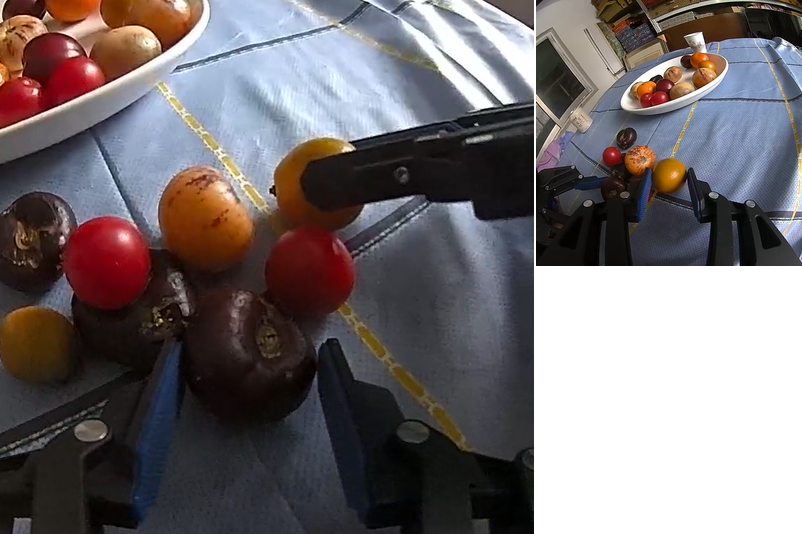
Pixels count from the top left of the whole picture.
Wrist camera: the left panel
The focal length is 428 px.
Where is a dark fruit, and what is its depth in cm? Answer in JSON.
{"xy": [250, 363], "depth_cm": 11.0}
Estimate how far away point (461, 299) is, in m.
0.154
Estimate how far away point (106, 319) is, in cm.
12.7
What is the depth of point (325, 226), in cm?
15.9
